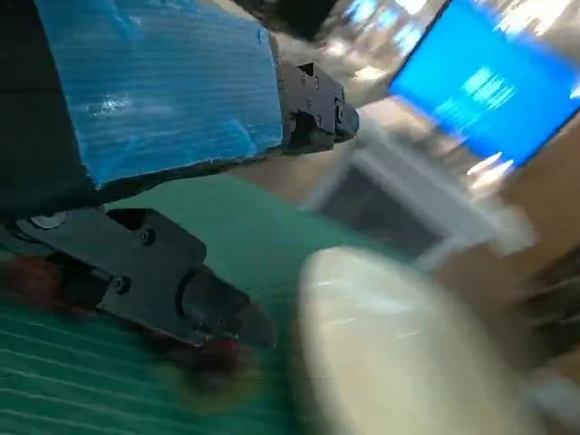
1. Of the surface at (298, 316) and the surface at (527, 145), which sits deeper in the scene?
a: the surface at (527, 145) b: the surface at (298, 316)
a: the surface at (527, 145)
2. distance from camera to the surface at (534, 111)?
a: 82 centimeters b: 35 centimeters c: 54 centimeters d: 125 centimeters
d: 125 centimeters
3. From the camera's point of view, which is nearer: the surface at (470, 122) or the surface at (363, 391)?
a: the surface at (470, 122) b: the surface at (363, 391)
b: the surface at (363, 391)
4. Out of the surface at (545, 98) and the surface at (265, 275), which one is the farther away?
a: the surface at (545, 98) b: the surface at (265, 275)
a: the surface at (545, 98)
5. What is the distance between the surface at (545, 98) and the surface at (363, 391), measured point to point?
a: 590 centimeters b: 135 centimeters c: 282 centimeters
b: 135 centimeters
